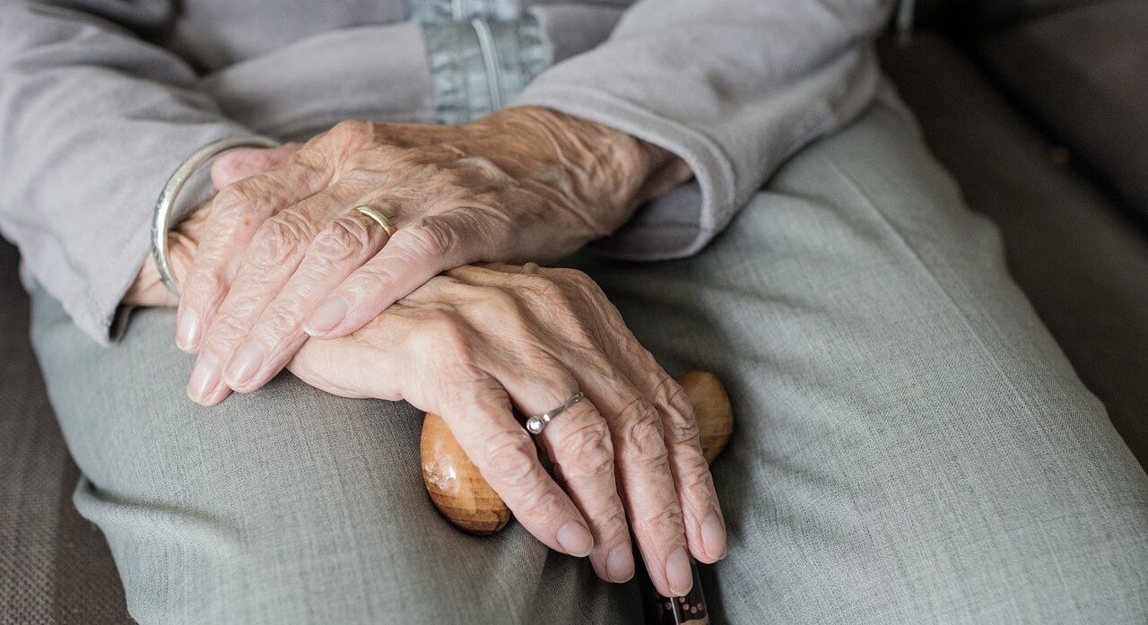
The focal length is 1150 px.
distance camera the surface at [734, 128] 0.563 m
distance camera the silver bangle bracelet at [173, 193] 0.491 m
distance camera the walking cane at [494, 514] 0.431 m
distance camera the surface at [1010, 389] 0.471 m
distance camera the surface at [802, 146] 0.604 m
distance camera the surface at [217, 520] 0.428 m
